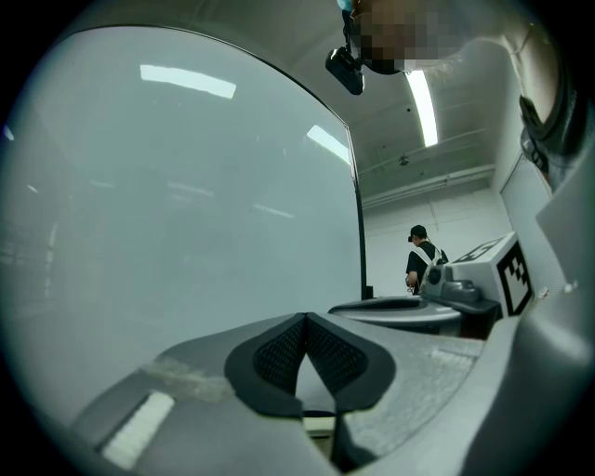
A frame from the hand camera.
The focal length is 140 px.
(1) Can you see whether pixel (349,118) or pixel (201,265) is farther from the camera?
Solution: Pixel (349,118).
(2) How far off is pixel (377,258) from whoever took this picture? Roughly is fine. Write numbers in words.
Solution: Two hundred eighty-three centimetres.
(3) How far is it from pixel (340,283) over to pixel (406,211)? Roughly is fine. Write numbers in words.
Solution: Three hundred fifty-six centimetres.
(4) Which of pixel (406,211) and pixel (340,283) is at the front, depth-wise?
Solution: Pixel (340,283).
